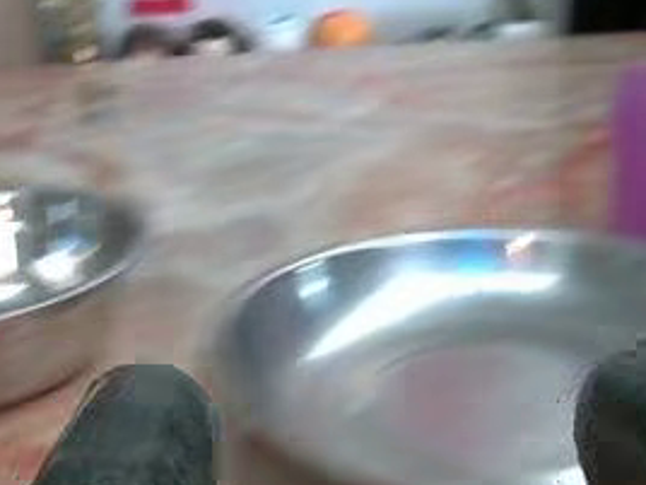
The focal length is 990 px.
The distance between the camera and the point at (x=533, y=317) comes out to 37.6 cm.
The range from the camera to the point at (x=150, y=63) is 93.5 cm.
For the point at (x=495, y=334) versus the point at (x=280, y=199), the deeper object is the point at (x=280, y=199).
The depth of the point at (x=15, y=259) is 40.3 cm.
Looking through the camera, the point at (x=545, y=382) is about 33.8 cm away.
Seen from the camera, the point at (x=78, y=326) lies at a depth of 33.6 cm.
